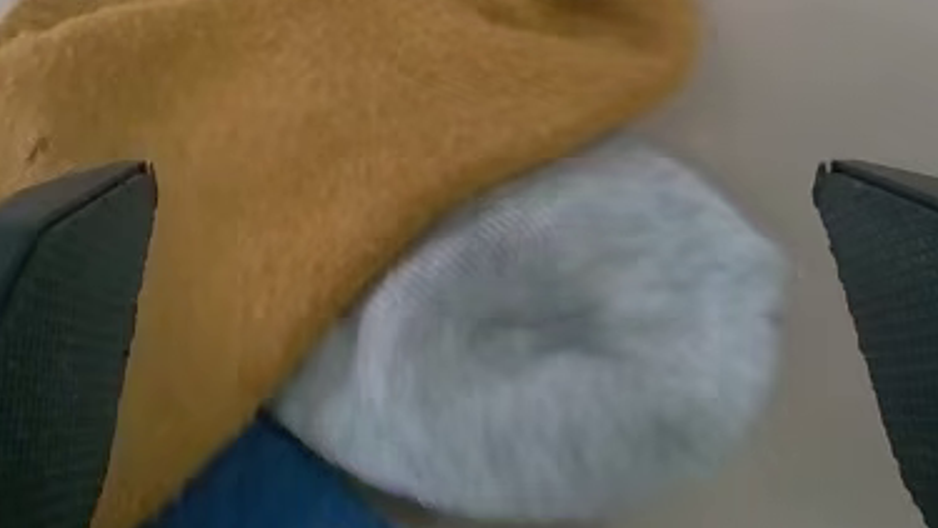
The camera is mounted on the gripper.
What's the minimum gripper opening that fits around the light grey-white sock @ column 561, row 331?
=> About 0.063 m.
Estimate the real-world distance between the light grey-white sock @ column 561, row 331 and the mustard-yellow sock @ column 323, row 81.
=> About 0.061 m.
